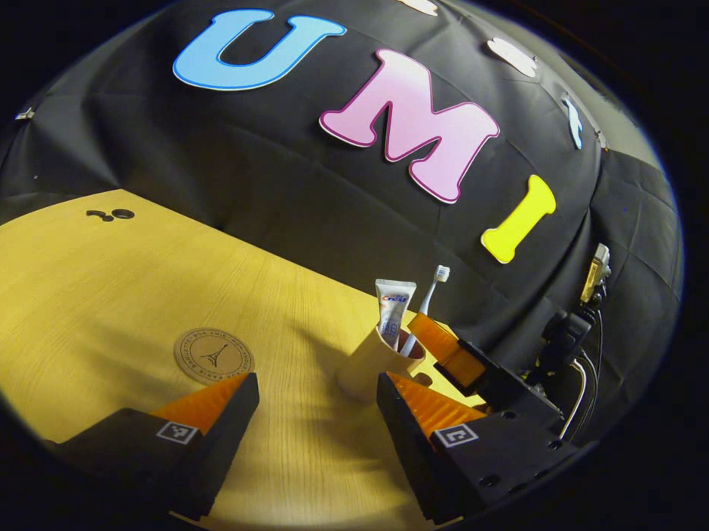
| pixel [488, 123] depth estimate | 41.9 centimetres |
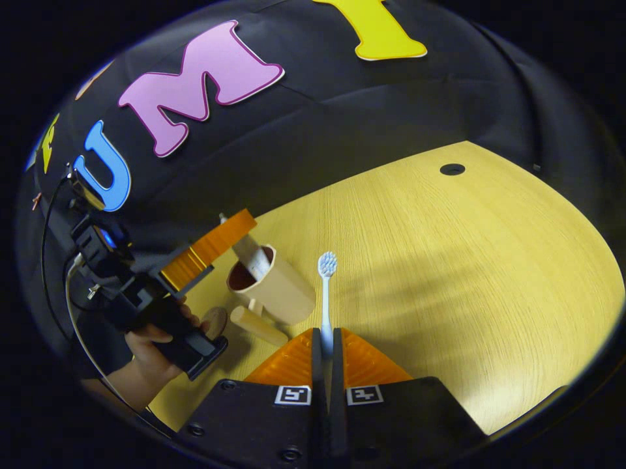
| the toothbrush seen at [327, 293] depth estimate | 15.9 centimetres |
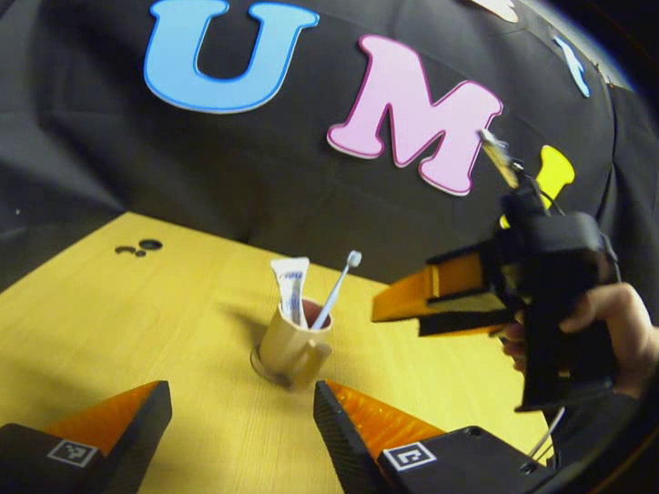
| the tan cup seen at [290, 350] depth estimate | 32.7 centimetres |
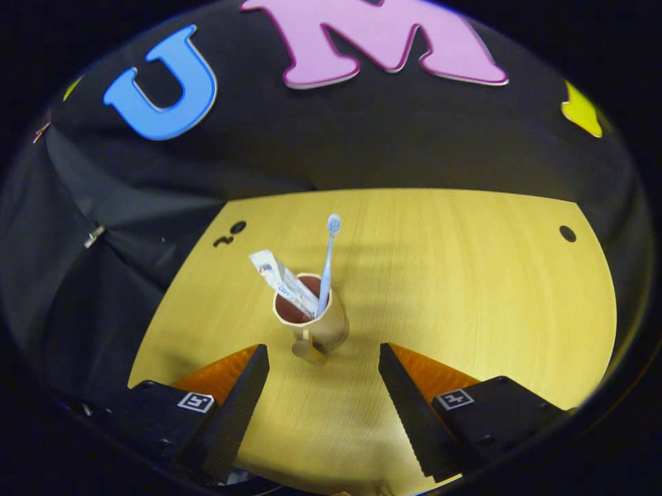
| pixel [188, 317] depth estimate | 42.0 centimetres |
